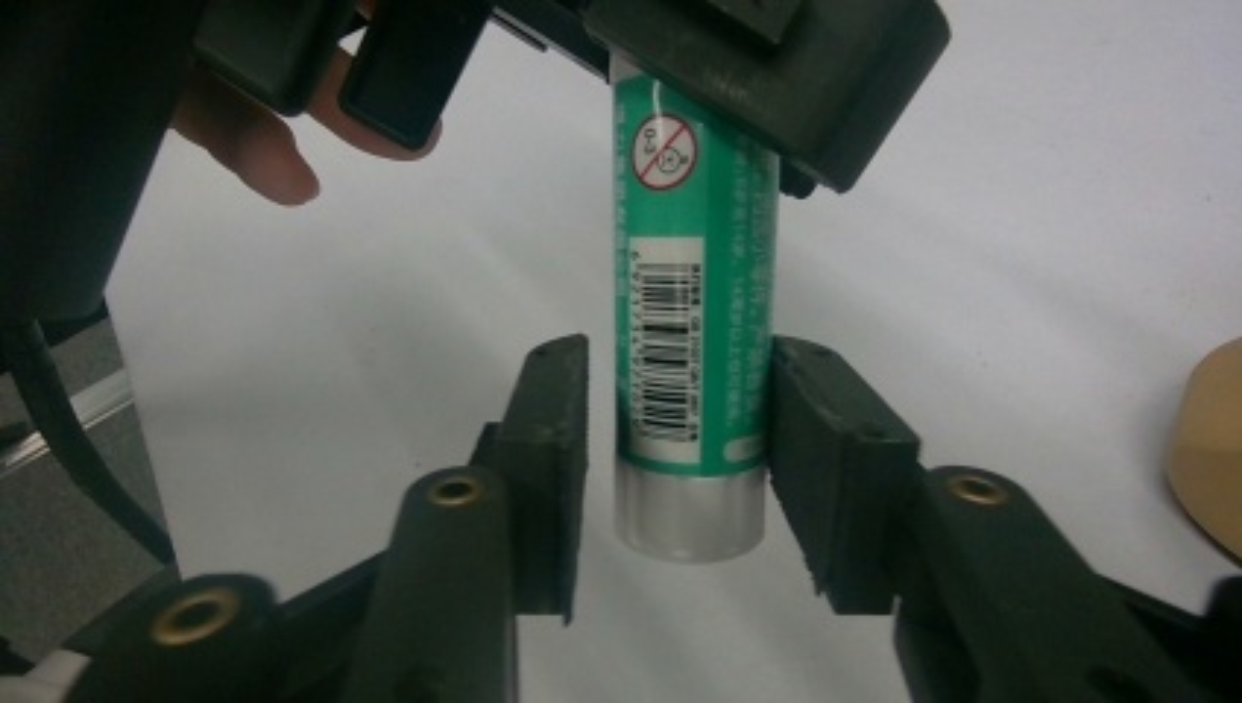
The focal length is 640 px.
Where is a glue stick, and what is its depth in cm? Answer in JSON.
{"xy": [695, 171], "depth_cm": 8.3}
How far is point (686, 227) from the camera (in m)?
0.084
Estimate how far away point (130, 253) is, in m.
0.284
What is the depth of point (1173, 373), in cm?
17.0
